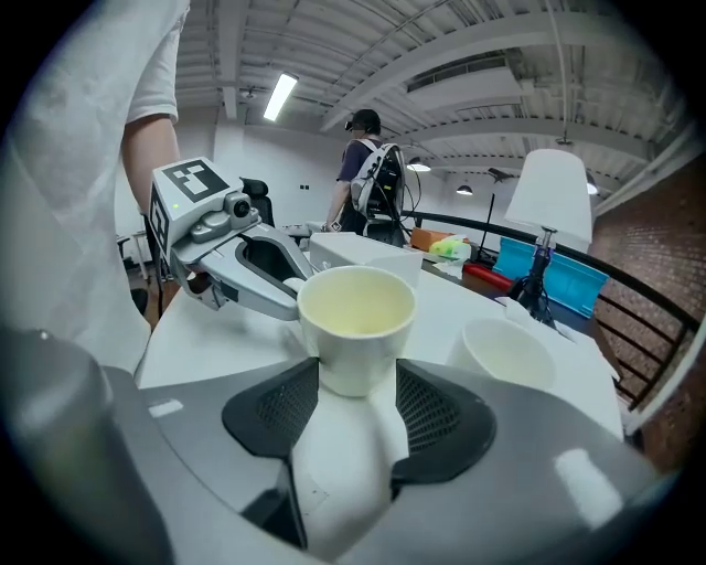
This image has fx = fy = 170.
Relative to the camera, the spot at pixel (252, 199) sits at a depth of 124 centimetres.
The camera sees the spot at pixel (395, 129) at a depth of 310 centimetres.
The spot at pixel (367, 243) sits 39 centimetres from the camera.
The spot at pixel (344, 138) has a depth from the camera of 340 centimetres.
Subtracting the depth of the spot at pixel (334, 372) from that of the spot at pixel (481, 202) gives 401 centimetres.
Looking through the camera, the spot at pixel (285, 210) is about 338 centimetres away.
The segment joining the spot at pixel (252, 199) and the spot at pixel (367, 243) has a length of 140 centimetres.
